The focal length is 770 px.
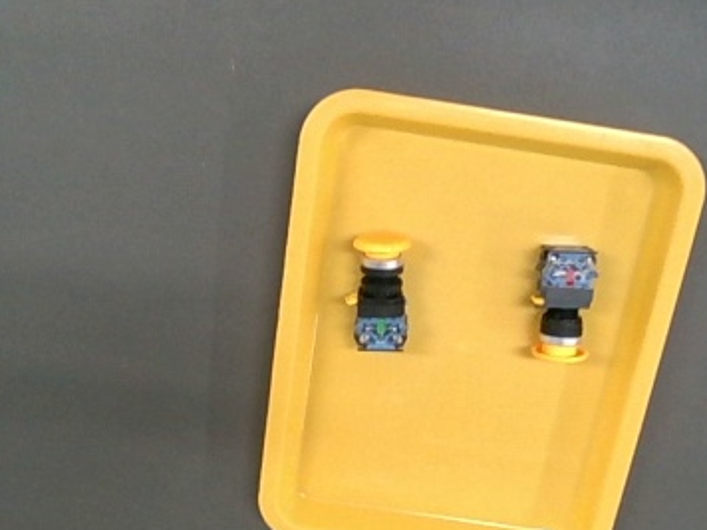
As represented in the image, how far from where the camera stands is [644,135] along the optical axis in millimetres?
498

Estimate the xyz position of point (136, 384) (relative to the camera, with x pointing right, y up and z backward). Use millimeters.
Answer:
(-165, -91, -577)

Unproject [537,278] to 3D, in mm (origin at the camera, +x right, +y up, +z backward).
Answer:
(130, -11, -545)

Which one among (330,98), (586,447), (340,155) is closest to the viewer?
(330,98)

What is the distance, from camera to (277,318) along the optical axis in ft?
1.84

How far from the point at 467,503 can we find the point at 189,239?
291 millimetres

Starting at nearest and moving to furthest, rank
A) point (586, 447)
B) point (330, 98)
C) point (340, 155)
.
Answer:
point (330, 98)
point (340, 155)
point (586, 447)

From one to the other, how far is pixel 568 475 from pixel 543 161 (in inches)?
9.37

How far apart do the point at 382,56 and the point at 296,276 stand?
0.510ft

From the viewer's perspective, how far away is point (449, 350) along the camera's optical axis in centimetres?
55.9

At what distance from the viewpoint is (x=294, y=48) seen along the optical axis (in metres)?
0.52

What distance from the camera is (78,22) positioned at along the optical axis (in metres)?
0.53

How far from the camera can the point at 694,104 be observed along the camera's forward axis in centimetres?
51.8

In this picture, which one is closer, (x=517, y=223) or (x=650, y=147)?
(x=650, y=147)

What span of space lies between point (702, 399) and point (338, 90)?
34.6cm

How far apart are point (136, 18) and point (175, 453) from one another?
314 millimetres

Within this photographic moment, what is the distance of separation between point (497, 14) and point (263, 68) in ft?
0.51

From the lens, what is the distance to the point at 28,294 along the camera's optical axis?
0.57 metres

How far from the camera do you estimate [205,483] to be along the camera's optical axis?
59.2 cm

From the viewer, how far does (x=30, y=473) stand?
59.6cm

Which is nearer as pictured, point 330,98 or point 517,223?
point 330,98

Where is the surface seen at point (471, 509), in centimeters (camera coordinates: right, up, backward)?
(9.3, -19.1, -58.5)
